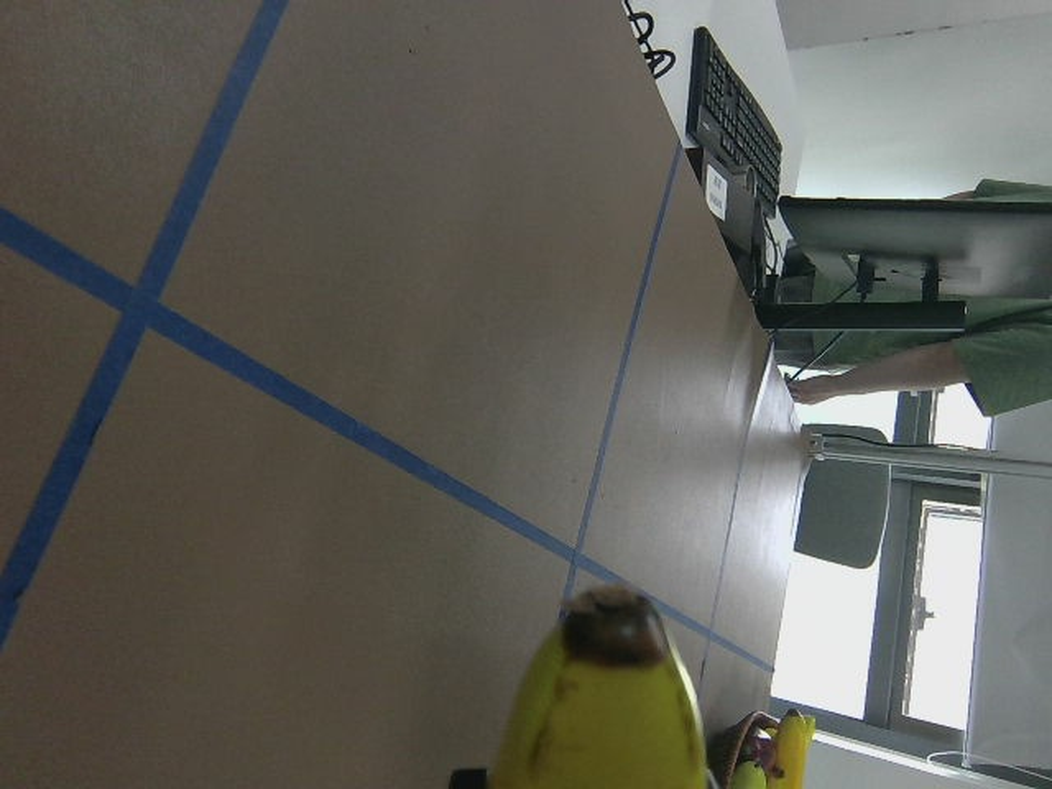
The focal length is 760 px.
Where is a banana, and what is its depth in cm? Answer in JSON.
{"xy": [604, 714], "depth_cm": 12.9}
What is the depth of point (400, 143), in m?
0.384
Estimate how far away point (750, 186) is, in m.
1.115
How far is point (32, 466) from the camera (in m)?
0.246
